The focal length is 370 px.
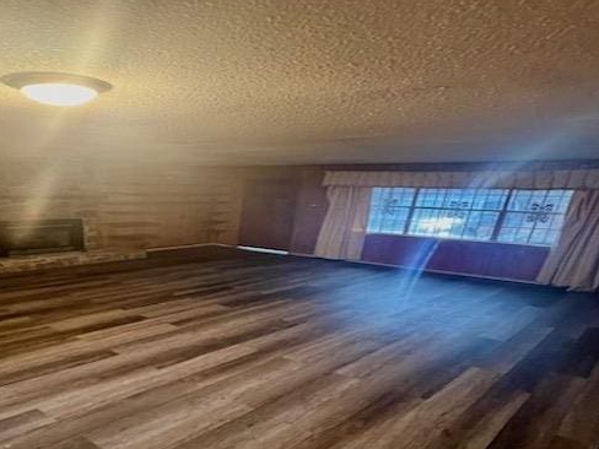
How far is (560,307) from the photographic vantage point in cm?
458

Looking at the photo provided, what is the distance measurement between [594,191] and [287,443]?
567 centimetres

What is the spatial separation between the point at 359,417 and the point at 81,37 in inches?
85.8

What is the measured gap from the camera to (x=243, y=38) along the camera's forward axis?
128cm

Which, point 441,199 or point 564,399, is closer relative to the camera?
point 564,399

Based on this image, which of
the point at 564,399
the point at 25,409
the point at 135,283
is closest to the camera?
the point at 25,409

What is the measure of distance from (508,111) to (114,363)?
3023 mm

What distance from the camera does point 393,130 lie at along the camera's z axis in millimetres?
3139

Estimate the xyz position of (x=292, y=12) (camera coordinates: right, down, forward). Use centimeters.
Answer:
(-2, -60, 109)

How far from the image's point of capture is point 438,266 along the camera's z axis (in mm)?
6498

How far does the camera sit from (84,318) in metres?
3.24

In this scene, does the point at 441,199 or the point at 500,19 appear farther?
the point at 441,199

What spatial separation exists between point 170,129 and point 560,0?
2.85 metres

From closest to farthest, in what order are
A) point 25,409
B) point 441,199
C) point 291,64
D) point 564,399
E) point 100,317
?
point 291,64, point 25,409, point 564,399, point 100,317, point 441,199

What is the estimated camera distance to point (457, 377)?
2618 millimetres

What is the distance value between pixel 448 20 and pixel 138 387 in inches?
93.3

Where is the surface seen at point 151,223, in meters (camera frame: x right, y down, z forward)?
(-2.97, 0.00, 7.20)

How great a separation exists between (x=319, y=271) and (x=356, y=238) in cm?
130

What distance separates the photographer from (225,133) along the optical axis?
341 centimetres

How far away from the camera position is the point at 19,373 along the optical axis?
220 centimetres

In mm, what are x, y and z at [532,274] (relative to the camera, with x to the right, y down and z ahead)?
(3513, 773, 5823)

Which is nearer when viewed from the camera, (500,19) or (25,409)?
(500,19)

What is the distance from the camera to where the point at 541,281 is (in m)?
5.67
